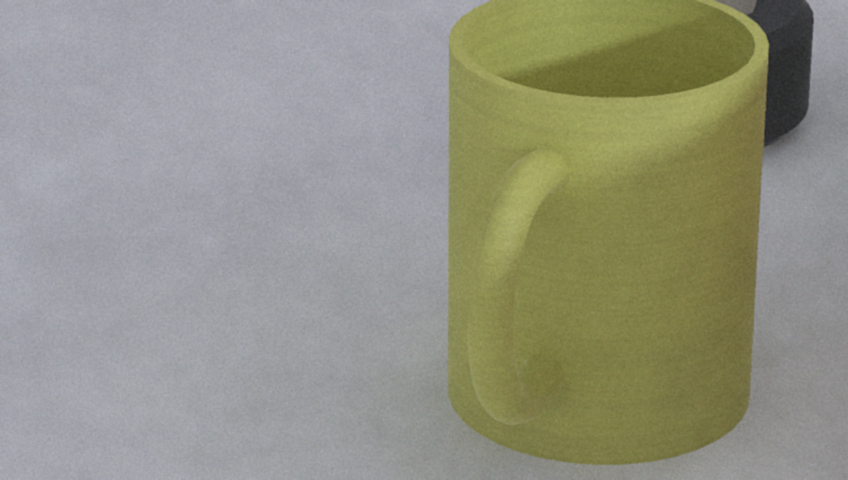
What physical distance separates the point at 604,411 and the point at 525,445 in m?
0.022

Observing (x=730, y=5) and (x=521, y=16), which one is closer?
(x=521, y=16)

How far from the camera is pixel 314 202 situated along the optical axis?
0.812 m

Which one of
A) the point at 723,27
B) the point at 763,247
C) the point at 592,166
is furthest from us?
the point at 763,247

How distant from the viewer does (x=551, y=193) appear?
0.657 m

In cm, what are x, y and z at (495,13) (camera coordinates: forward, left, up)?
(69.7, -1.7, 5.3)

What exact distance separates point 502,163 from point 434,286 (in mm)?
110

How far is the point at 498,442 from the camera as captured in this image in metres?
0.692

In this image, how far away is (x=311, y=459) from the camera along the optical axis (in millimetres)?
686

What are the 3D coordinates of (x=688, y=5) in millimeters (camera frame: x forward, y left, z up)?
(701, -62, 55)

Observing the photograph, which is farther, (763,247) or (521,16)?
(763,247)

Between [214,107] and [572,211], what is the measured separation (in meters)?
0.236

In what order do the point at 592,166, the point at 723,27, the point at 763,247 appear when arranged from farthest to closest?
the point at 763,247 > the point at 723,27 > the point at 592,166

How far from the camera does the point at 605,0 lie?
2.323 ft

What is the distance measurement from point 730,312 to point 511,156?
66 millimetres

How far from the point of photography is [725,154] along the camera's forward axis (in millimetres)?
661

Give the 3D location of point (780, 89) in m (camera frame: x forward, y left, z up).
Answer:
(0.835, -0.100, 0.042)

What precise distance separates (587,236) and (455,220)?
39mm

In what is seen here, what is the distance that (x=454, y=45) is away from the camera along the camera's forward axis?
0.674 m

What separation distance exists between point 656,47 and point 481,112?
0.067 metres

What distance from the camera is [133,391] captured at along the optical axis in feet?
2.347

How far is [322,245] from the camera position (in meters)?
0.787
